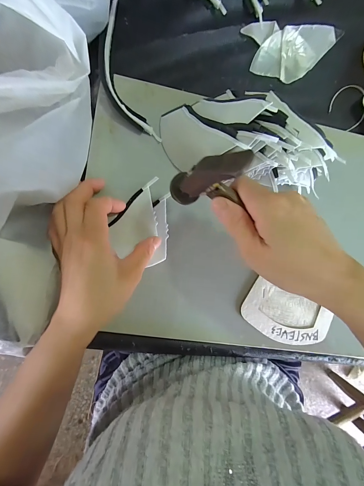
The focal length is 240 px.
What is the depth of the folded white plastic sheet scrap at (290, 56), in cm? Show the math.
Edges: (239, 30), (339, 38)
Physical span ≈ 13.0 cm
Apparent span = sqrt((339 - 239)^2 + (38 - 30)^2) = 100 px
Distance = focal length * physical span / apparent span = 240 * 13.0 / 100 = 31.2 cm
